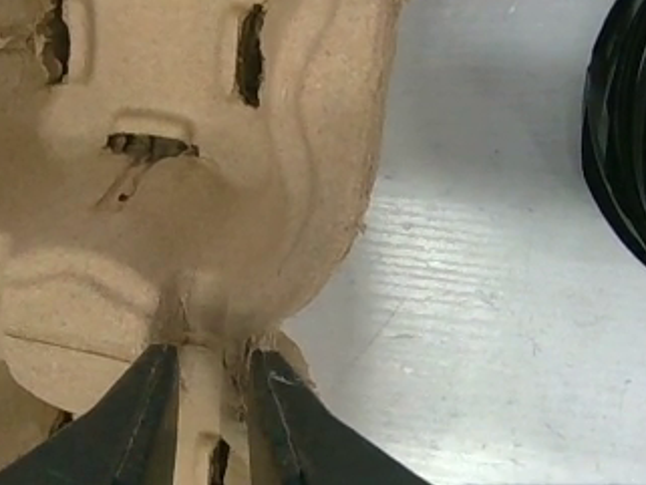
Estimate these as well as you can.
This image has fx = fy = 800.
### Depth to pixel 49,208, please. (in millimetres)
around 165 mm

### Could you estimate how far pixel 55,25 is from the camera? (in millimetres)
around 176 mm

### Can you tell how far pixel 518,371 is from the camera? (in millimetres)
around 222 mm

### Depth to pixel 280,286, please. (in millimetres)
around 142 mm

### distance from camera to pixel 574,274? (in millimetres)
around 210 mm

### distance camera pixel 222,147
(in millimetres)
around 177 mm

